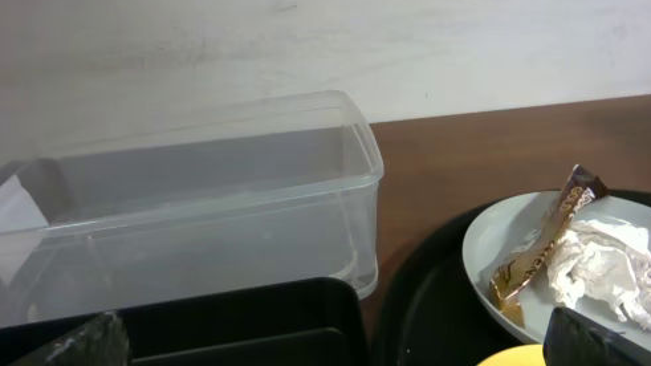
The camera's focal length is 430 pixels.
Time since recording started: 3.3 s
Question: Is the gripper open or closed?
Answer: The gripper is open, with its fingers wide apart.

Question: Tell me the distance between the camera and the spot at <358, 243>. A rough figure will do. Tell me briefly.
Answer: 33cm or so.

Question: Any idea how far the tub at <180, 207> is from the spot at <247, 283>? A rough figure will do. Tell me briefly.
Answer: About 9cm.

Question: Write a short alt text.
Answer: A clear plastic container on a brown table beside a black tray and a white dish holding a wrapper and crumpled paper.

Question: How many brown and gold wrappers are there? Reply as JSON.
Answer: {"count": 1}

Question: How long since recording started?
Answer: 3.3 s

